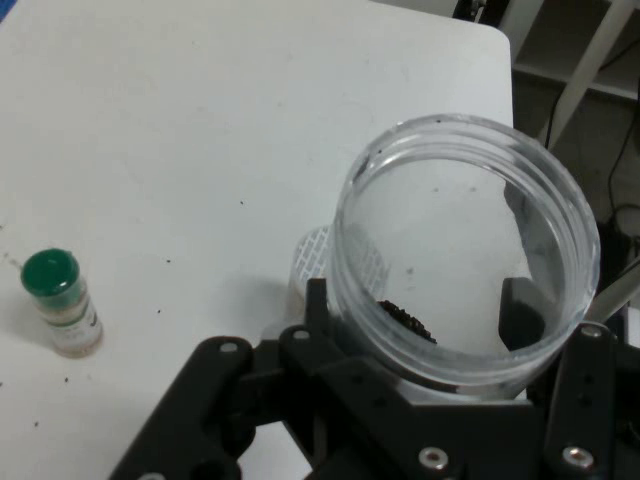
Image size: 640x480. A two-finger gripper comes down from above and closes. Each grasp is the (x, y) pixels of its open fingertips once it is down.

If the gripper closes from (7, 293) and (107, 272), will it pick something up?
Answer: Yes

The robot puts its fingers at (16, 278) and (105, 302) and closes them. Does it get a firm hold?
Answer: Yes

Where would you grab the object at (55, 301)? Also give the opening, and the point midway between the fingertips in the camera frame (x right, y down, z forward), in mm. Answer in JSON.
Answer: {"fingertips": [[17, 312], [100, 276]], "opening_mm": 59, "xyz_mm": [-186, 39, 436]}

